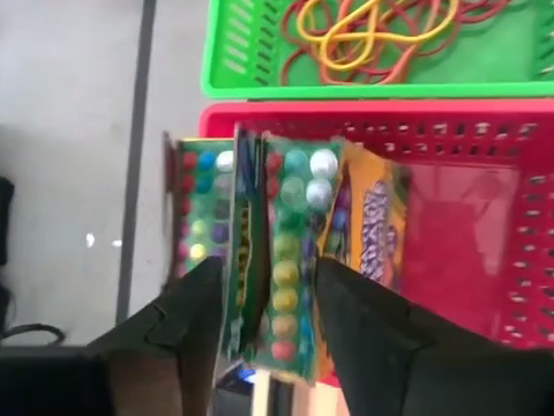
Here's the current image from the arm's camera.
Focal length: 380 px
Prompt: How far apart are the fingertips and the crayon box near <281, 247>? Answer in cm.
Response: About 0.9 centimetres straight-line.

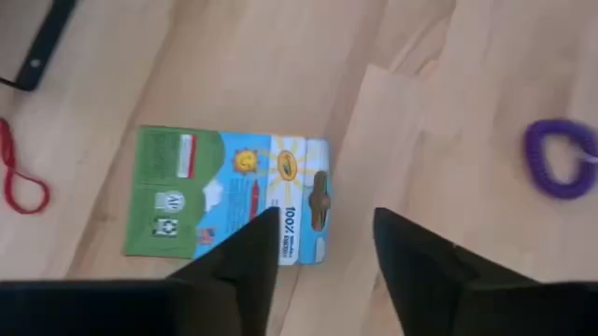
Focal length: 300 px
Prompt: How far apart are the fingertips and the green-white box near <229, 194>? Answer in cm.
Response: About 7.2 centimetres straight-line.

